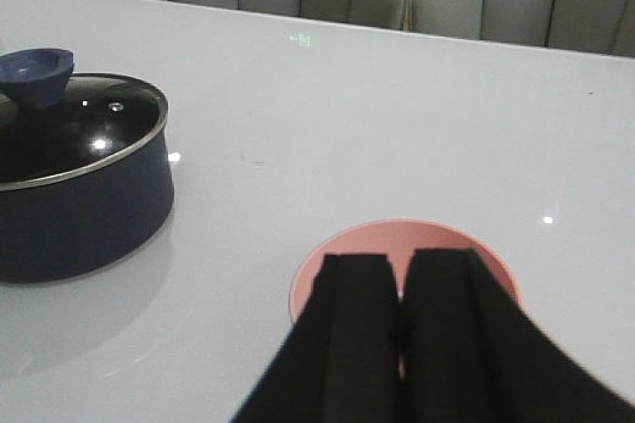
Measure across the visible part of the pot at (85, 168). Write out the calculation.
True size: about 16.0 cm
Opposite edges: (86, 74), (86, 271)
Size in the image = 271 - 74 = 197 px
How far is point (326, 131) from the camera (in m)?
0.631
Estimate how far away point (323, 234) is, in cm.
48.5
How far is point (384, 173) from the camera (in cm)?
56.6
